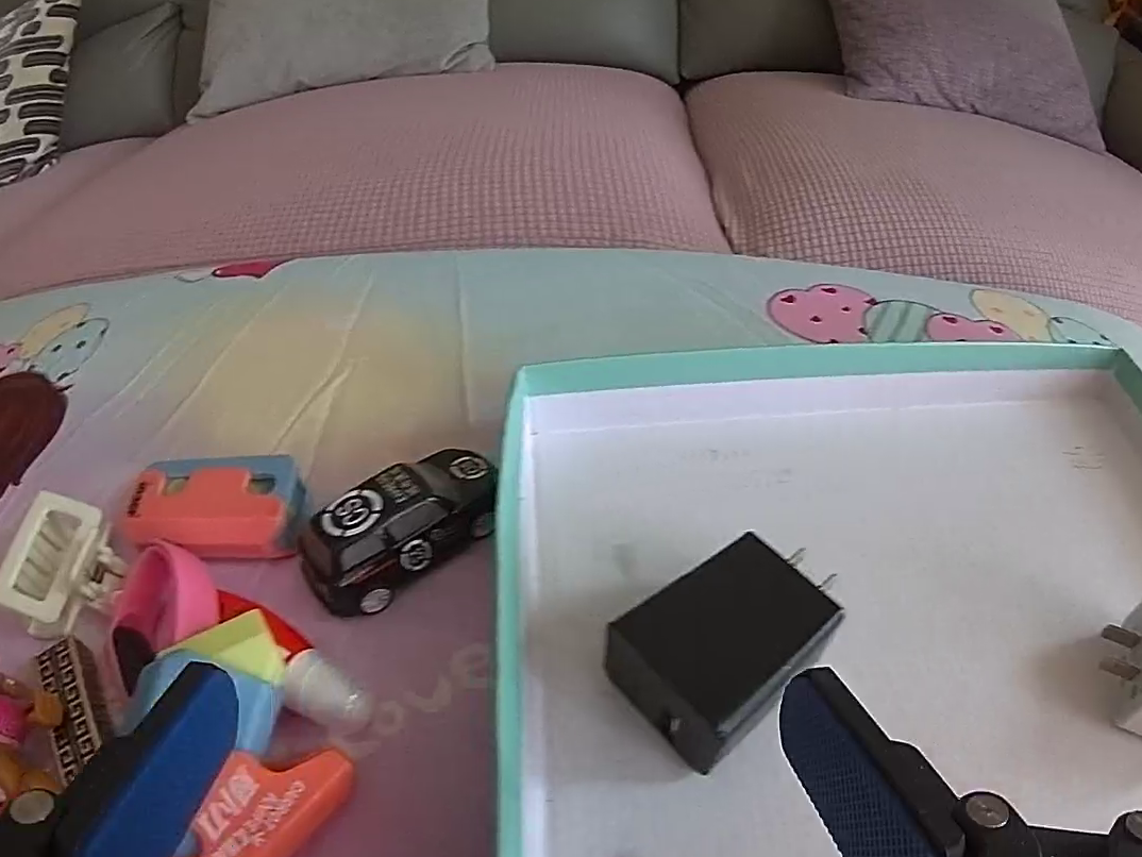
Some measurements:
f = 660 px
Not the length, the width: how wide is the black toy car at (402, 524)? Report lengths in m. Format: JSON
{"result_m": 0.035}

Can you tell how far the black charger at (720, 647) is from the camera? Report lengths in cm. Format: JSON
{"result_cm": 14.7}

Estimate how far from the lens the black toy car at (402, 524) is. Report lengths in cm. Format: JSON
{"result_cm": 19.6}

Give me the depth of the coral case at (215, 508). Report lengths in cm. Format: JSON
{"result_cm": 21.3}

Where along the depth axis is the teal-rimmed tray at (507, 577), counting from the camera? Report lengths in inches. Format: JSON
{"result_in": 6.7}

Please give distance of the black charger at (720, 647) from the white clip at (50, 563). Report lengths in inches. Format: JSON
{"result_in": 9.0}

